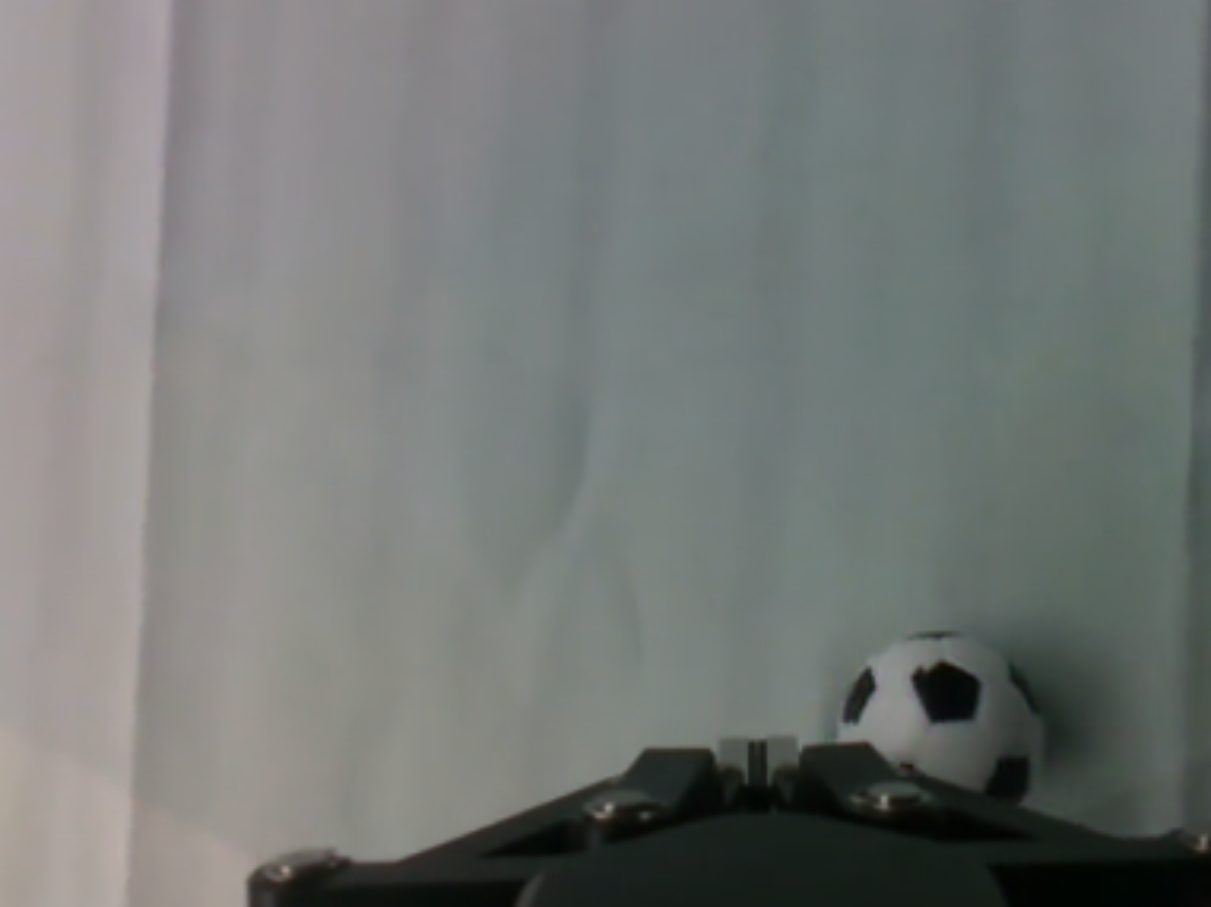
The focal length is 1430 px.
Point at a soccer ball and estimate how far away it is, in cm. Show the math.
Position in the image: (939, 702)
Opposite edges: (856, 676), (1043, 738)
Size in the image = sqrt((1043 - 856)**2 + (738 - 676)**2) = 197 px
Real size ~ 3.3 cm
Depth = focal length * real size / size in the image = 1430 * 3.3 / 197 = 24.0 cm
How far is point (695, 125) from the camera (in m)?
0.282
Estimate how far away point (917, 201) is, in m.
0.270
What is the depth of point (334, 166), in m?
0.302
